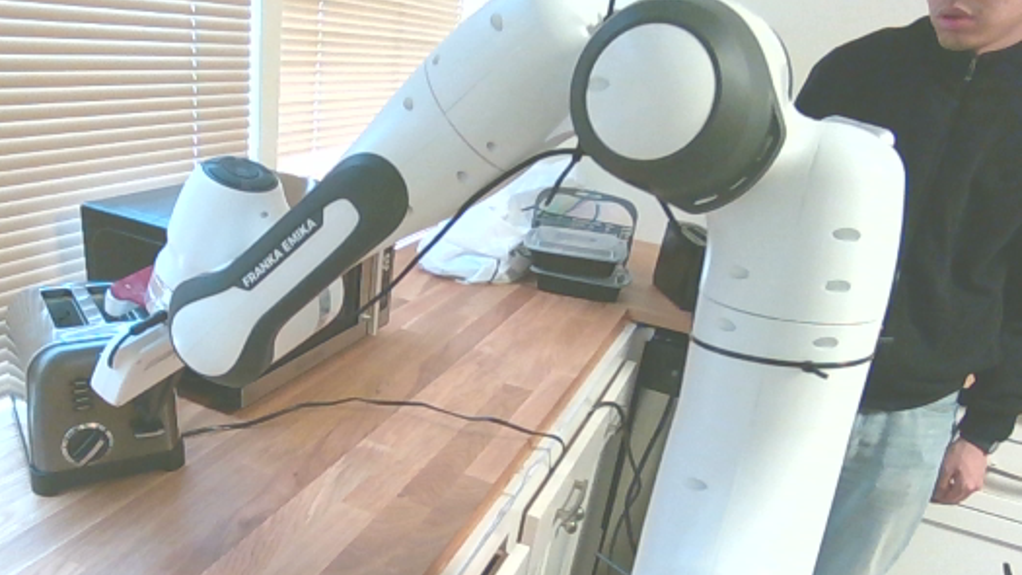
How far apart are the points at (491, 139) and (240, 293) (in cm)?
22.5
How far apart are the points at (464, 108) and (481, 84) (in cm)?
1.9
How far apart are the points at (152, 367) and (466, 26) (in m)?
0.45
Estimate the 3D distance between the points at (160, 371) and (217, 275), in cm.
22.1
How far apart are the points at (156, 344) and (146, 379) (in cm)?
4.9
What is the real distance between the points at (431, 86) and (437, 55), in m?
0.02
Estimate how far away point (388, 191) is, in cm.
54.8
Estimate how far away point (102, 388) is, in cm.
76.1
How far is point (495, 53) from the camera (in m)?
0.50
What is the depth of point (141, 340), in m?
0.75
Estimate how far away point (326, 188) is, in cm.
55.9
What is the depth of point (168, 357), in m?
0.80
